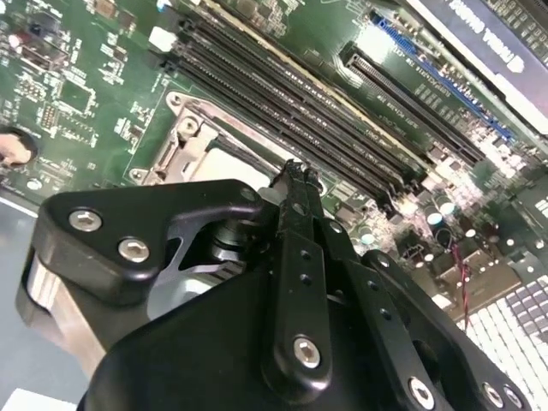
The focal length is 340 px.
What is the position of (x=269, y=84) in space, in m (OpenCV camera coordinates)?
(-0.001, -0.058, 0.165)

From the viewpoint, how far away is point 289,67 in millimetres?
160

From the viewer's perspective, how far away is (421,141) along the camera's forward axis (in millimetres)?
181

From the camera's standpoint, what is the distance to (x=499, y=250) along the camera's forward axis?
0.21m

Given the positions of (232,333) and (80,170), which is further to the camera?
(80,170)

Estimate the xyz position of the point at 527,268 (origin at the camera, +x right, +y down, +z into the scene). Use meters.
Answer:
(0.144, 0.037, 0.190)

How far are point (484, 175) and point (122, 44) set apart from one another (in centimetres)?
20.2

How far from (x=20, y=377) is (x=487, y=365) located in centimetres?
35.2

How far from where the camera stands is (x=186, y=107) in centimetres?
17.4

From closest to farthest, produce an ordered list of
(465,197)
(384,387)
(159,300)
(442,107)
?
(384,387) < (442,107) < (465,197) < (159,300)

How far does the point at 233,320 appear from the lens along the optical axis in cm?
7.0

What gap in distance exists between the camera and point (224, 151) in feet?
0.60

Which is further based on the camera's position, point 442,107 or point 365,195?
point 365,195

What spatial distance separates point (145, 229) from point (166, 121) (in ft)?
0.40

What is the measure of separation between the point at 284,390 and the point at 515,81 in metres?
0.10

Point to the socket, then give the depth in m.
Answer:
(205, 149), 0.186 m

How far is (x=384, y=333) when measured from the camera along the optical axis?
75 mm

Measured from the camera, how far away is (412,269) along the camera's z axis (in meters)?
0.24
